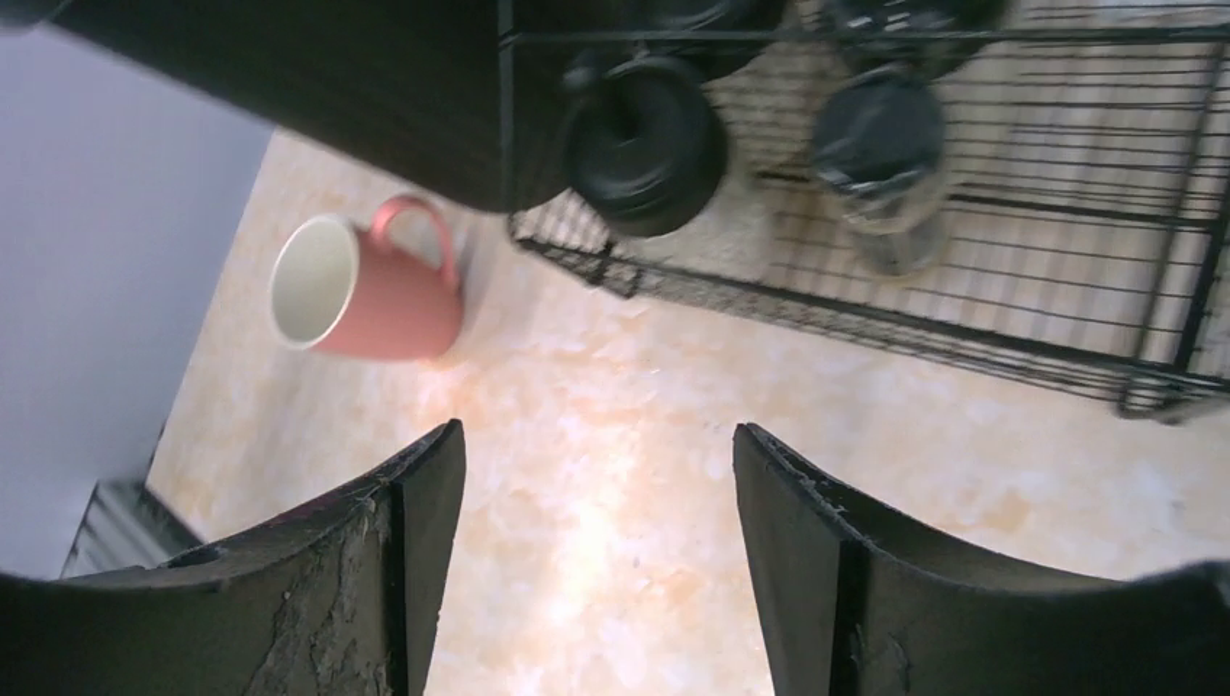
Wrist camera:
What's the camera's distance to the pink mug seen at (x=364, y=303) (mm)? Its depth is about 362 mm.
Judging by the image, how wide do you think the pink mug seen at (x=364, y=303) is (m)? Approximately 0.08 m.
